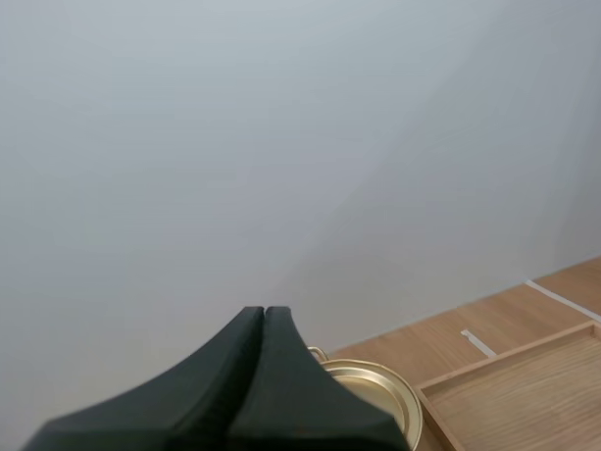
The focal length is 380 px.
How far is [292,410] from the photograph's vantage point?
0.057 metres

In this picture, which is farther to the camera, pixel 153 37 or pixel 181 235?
pixel 181 235

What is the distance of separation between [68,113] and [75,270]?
190 millimetres

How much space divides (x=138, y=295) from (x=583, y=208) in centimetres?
70.5

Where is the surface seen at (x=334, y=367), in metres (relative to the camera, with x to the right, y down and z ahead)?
(0.040, 0.166, 0.444)

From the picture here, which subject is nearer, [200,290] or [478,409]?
[478,409]

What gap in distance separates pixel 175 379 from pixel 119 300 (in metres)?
0.485

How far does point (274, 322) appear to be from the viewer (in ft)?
0.376

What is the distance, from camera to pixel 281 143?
1.603 ft

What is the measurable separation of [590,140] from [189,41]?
60.6cm

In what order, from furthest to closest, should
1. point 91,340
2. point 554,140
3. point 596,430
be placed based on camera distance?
1. point 554,140
2. point 91,340
3. point 596,430

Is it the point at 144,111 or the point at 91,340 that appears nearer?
the point at 144,111

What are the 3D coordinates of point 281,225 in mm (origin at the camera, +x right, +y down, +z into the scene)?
(-25, -1, 520)

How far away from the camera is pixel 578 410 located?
0.387 metres

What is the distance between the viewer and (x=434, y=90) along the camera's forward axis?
51.2cm

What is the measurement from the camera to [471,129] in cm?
53.9

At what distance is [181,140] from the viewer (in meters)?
0.462

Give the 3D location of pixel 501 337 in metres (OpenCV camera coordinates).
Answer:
(0.283, 0.158, 0.527)

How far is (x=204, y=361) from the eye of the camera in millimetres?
81

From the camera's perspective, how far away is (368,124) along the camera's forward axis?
19.89 inches

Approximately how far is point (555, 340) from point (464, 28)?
0.420m

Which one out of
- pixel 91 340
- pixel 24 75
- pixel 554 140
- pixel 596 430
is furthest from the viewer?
pixel 554 140

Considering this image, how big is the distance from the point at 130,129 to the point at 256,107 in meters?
0.149
